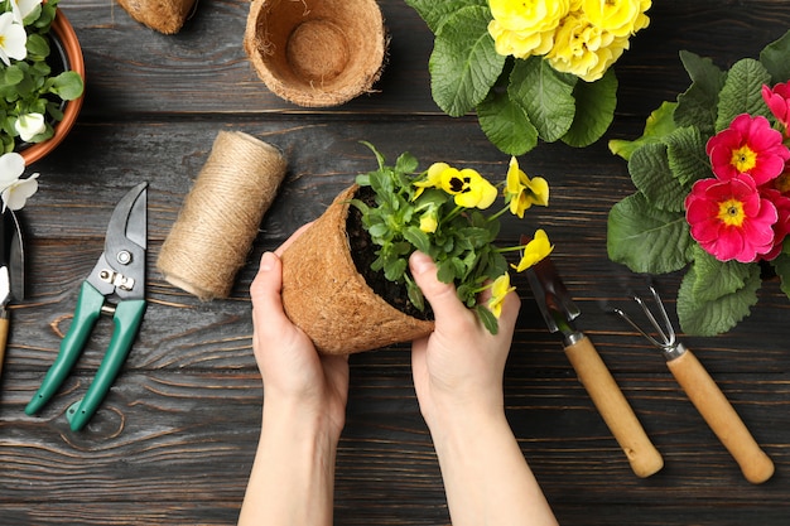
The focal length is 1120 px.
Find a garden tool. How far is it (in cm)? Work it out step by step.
Position in the image: (94, 302)
Endpoints: (71, 428), (147, 183)
Size in pixels = sqrt((147 - 71)**2 + (428 - 183)**2) = 257 px
Real size ~ 20.2 cm
Distance from the camera = focal length * real size / size in pixels = 1120 * 20.2 / 257 = 88.0 cm
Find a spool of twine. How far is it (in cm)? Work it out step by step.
Position in the image: (221, 216)
Endpoints: (186, 290), (258, 140)
Size in pixels = sqrt((258 - 186)**2 + (290 - 140)**2) = 166 px
Real size ~ 12.9 cm
Distance from the camera = focal length * real size / size in pixels = 1120 * 12.9 / 166 = 87.0 cm
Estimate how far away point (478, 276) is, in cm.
74.4
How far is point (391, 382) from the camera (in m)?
0.904
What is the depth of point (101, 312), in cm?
88.6
